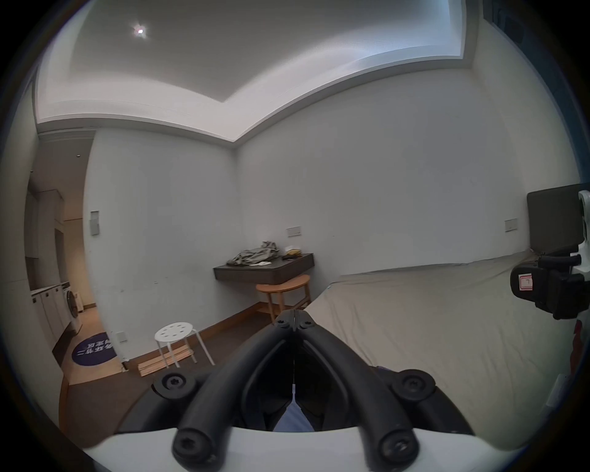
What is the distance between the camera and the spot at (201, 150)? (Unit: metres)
The range from the camera to the spot at (201, 150) is 1.849 metres.
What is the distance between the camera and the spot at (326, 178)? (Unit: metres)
The range from the camera to the spot at (326, 178) is 1.637 metres.
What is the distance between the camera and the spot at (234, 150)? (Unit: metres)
The range from the camera to the spot at (234, 150) is 2.308 metres.
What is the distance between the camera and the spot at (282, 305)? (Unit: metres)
The range from the camera to the spot at (282, 305) is 1.214 metres.
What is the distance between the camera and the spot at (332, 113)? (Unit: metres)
The range from the camera to the spot at (332, 113) is 1.490 metres.
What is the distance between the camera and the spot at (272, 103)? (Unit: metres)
The range from the camera to the spot at (272, 103) is 1.788 metres.
